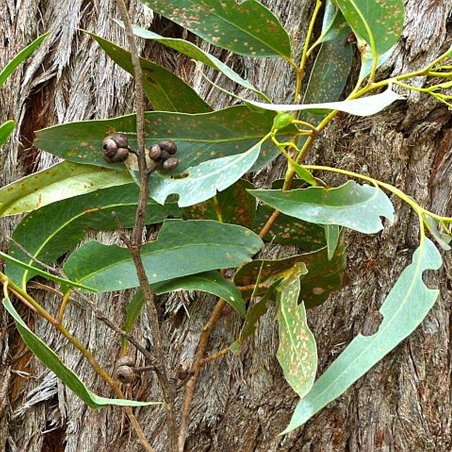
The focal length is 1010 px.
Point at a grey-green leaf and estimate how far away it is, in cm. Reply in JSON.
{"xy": [165, 255], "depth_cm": 48.9}
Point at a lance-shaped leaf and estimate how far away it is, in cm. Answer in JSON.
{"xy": [165, 126], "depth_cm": 49.6}
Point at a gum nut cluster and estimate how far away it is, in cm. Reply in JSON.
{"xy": [164, 154], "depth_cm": 48.7}
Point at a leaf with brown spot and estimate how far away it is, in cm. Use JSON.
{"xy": [295, 335], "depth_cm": 45.7}
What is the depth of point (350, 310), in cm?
52.9
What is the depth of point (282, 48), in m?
0.512
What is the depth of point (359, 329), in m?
0.526
